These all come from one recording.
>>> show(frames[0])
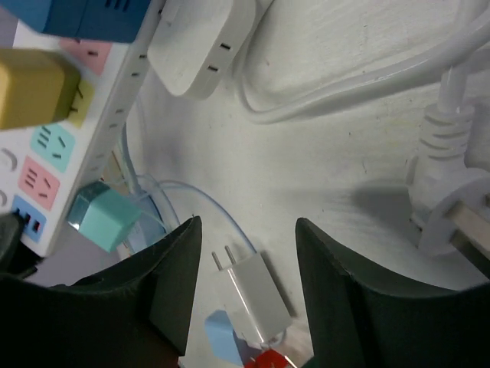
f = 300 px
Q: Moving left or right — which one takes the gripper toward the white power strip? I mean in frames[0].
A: left
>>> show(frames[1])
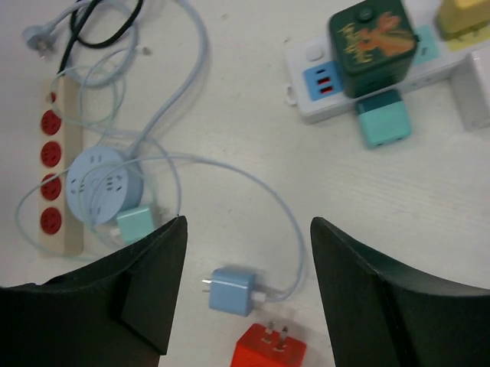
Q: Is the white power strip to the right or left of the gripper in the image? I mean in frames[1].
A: right
